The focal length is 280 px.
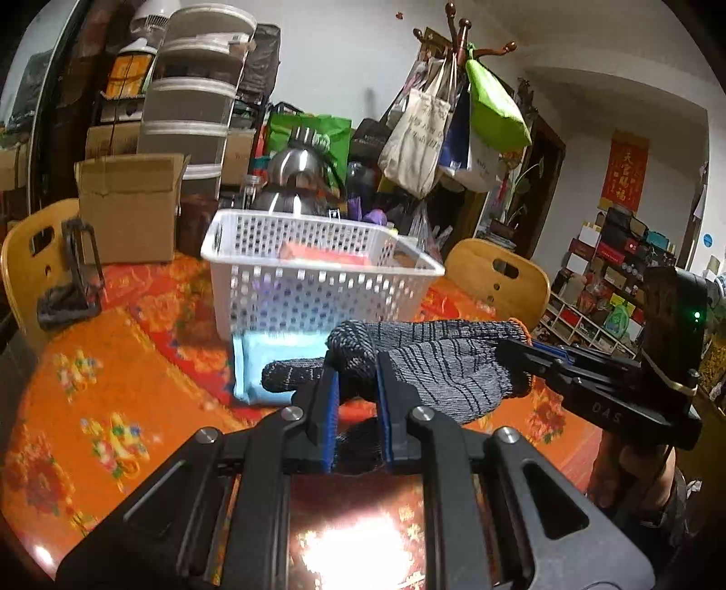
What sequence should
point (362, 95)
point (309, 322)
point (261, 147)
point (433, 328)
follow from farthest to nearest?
point (362, 95), point (261, 147), point (309, 322), point (433, 328)

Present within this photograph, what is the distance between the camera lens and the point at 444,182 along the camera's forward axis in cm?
106.8

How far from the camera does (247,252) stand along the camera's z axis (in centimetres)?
44.0

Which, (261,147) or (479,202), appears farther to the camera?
(479,202)

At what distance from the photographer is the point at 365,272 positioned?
0.302 m

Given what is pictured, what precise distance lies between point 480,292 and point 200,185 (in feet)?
2.954

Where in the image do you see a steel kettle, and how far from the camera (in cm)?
[295, 181], 50.5 cm

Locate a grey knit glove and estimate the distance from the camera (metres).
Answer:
(435,363), 0.153 metres

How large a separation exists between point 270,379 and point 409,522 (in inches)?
6.86

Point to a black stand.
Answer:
(73, 282)

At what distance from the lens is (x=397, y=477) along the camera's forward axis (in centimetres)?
20.9

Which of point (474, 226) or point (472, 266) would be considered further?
point (474, 226)

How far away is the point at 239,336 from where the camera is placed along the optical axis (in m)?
0.298

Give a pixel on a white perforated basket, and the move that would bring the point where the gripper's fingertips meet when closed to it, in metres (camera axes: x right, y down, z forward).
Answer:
(317, 290), offset (-0.040, -0.031, 0.166)

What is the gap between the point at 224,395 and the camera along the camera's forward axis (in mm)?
247

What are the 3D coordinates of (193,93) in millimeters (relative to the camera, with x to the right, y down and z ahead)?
(-340, -407, 405)

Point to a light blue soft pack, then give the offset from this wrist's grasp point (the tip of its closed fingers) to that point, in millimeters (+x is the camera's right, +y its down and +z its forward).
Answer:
[271, 349], offset (-88, 30, 149)

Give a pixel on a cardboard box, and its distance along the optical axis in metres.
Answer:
(127, 209), 0.352 metres

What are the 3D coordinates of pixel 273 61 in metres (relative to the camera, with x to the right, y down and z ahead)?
(-0.331, -0.908, 0.816)

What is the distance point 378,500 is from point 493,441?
7.25 inches

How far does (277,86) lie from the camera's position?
44.09 inches

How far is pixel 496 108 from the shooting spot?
0.663 metres

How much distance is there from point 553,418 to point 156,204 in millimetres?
726
